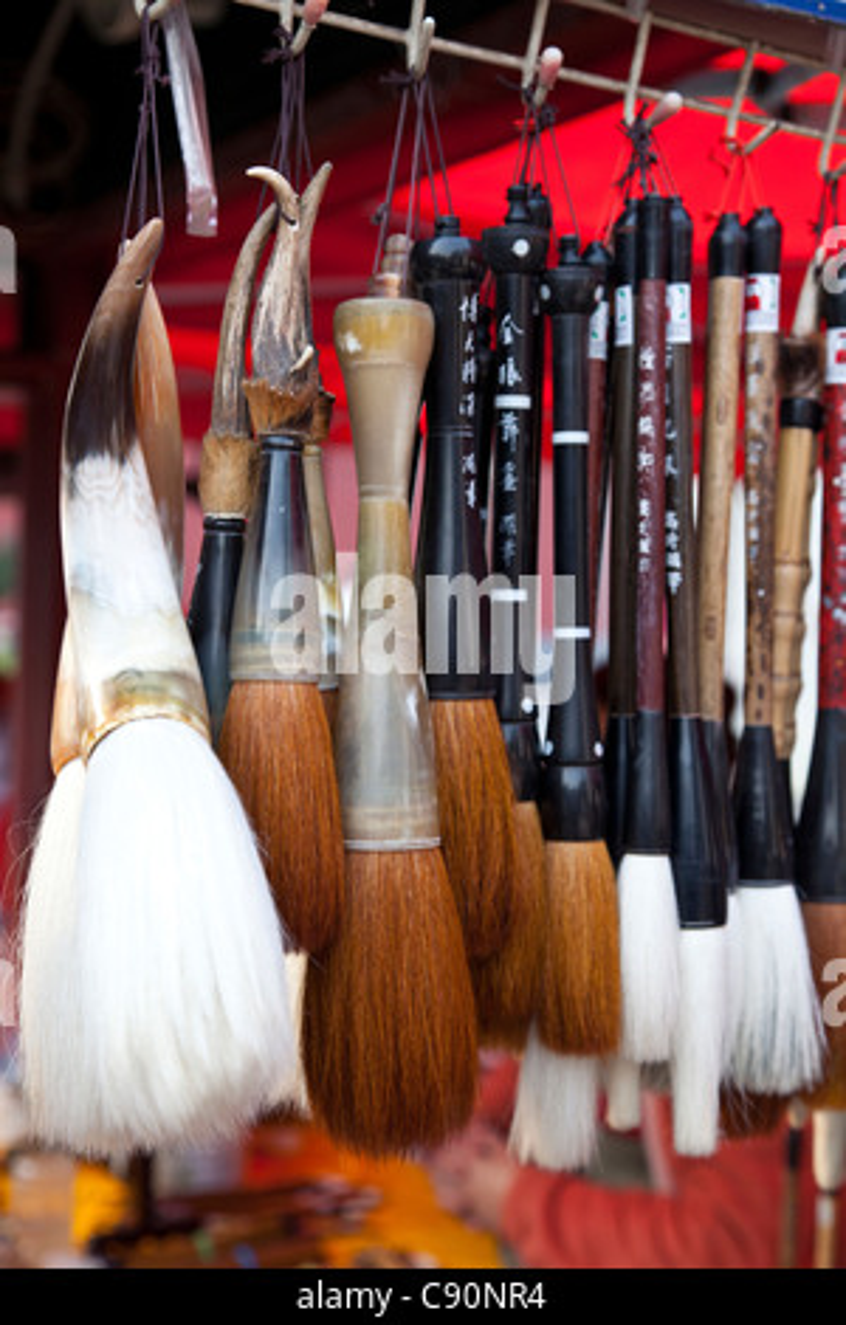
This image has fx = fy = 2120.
Tell me the distance from the viewpoint to the black brush handle at 571,559. 679 mm
Tell me the distance from the viewpoint to the horn-shaped brush handle at 387,587. 632 mm
What's the range from the camera to point 215,463? 624 mm
How far are the hanging calligraphy brush at 692,756 and the black brush handle at 571,559 from each other? 79 mm
For this image, is the hanging calligraphy brush at 692,756 less than 1000 mm away from the camera? yep
